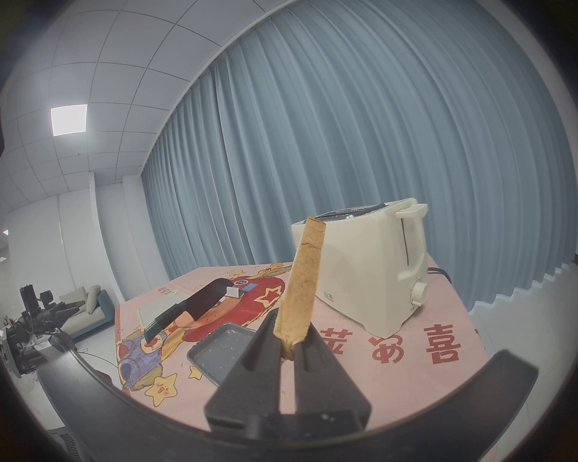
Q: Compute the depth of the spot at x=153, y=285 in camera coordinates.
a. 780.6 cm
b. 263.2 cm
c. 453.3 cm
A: b.
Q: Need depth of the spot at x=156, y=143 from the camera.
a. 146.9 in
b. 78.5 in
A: b.
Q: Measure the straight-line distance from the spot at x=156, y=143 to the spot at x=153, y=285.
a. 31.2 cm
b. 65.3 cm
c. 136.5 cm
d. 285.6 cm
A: d.
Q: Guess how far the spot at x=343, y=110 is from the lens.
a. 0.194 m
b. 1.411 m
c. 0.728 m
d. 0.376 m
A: c.
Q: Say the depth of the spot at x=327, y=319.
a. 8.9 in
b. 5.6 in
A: a.
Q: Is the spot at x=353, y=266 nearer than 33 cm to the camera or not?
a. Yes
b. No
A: a.
